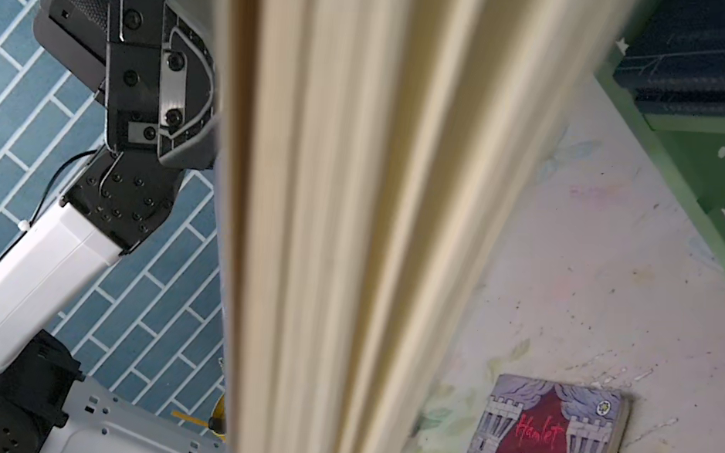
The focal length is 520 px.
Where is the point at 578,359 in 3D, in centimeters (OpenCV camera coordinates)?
(20.1, 12.1, 57.0)

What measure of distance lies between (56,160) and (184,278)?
239 mm

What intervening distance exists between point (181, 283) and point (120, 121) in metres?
0.543

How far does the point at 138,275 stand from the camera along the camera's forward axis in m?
0.718

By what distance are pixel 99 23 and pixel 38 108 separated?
465mm

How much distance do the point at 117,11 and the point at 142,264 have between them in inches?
21.39

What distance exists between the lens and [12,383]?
1.193ft

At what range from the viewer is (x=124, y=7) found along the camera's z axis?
0.237 metres

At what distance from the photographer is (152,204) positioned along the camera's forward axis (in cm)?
29.6

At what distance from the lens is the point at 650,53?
0.271 meters

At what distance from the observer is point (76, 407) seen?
0.410 metres

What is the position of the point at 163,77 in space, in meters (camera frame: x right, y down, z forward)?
(-0.096, -0.067, 0.238)

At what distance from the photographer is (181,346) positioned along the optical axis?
0.769 m

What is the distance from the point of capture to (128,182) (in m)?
0.287

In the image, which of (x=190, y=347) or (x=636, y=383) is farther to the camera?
(x=190, y=347)

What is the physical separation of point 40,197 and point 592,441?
0.675m

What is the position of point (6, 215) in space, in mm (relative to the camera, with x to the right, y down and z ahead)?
(-484, -13, 629)

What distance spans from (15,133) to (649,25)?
673mm

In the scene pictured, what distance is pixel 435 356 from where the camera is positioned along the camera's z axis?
62mm
